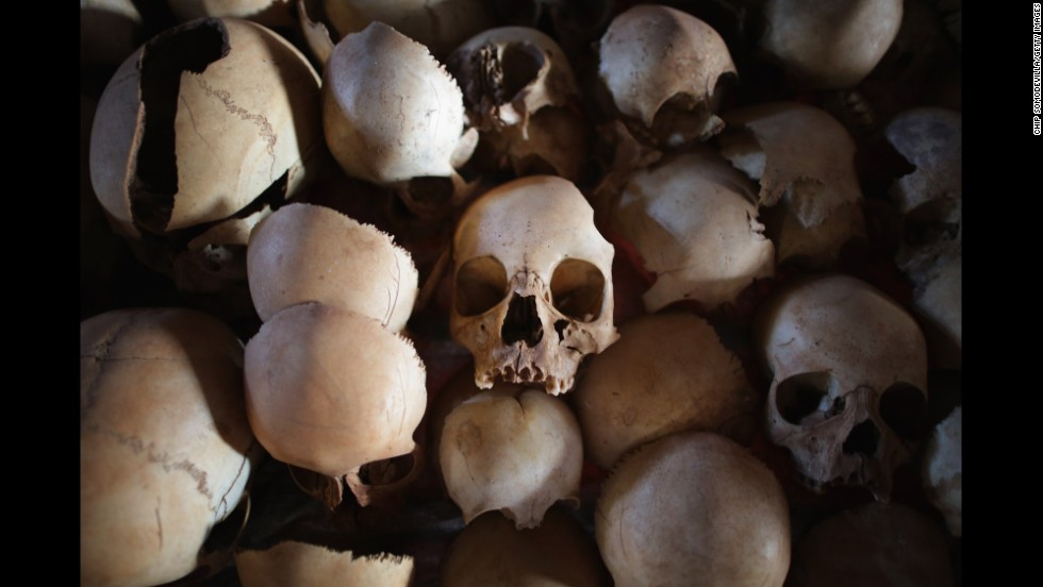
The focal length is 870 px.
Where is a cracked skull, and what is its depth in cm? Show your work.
Pixel: (843, 380)
Opposite edges: (820, 275), (877, 499)
Apparent span = √((877 − 820)² + (499 − 275)²) = 231 px
True span ≈ 15.3 cm
Distance = focal length × true span / apparent span = 870 × 15.3 / 231 = 57.6 cm
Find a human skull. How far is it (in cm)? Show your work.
Pixel: (204, 144)
Opposite edges: (151, 267), (255, 24)
Apparent span = √((255 − 151)² + (267 − 24)²) = 264 px
True span ≈ 16.8 cm
Distance = focal length × true span / apparent span = 870 × 16.8 / 264 = 55.4 cm
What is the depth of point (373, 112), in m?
0.54
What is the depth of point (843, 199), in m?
0.60
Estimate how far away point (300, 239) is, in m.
0.51
